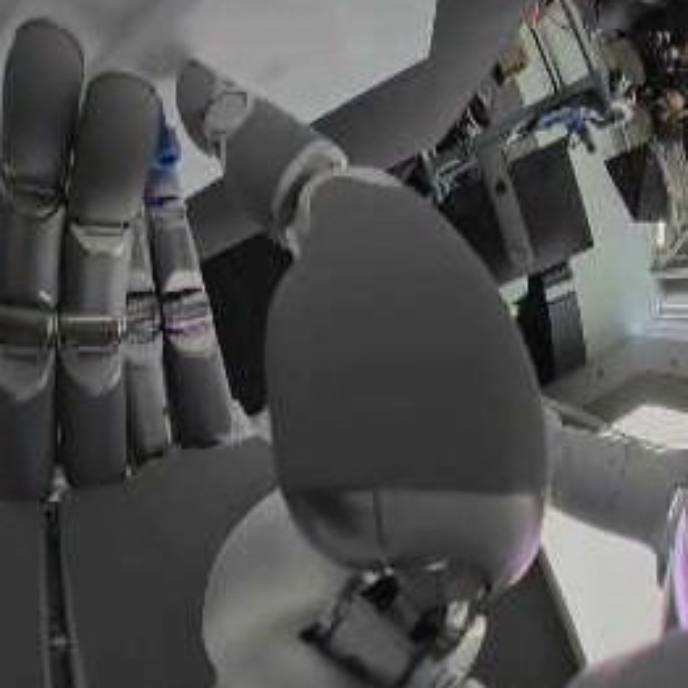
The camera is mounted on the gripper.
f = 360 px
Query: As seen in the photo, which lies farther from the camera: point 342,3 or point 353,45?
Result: point 353,45
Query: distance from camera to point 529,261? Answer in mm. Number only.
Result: 1148
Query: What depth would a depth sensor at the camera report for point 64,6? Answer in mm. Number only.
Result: 49
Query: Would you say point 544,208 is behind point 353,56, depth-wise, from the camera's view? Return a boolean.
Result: true
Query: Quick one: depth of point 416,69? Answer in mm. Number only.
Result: 225
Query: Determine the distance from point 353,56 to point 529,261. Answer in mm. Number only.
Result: 1173
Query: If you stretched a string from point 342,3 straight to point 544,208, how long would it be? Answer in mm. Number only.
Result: 1210
